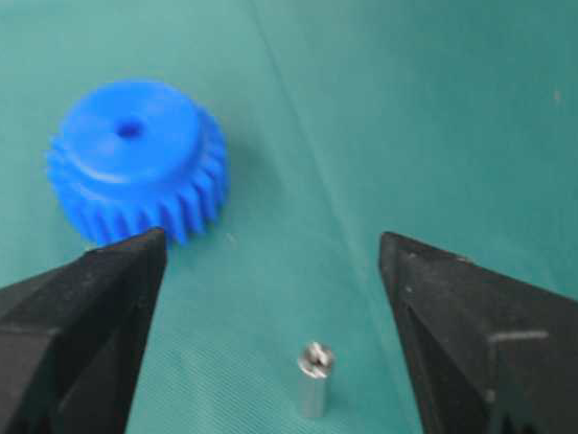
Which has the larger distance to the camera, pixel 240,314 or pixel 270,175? Pixel 270,175
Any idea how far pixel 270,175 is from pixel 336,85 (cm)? About 7.4 centimetres
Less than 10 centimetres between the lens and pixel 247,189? No
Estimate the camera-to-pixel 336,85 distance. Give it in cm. About 37.5 centimetres
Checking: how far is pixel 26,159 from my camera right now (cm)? About 34.3 centimetres
